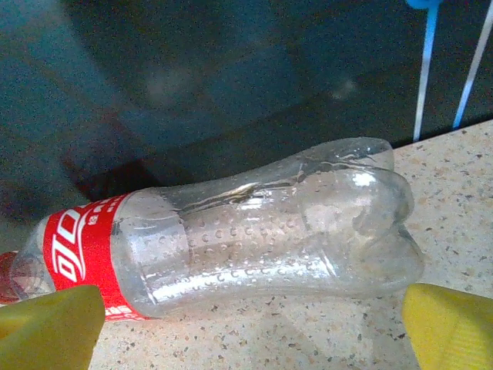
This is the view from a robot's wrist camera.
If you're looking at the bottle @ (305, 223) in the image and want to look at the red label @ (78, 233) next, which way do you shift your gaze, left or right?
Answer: left
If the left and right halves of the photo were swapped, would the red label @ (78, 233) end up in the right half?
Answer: yes
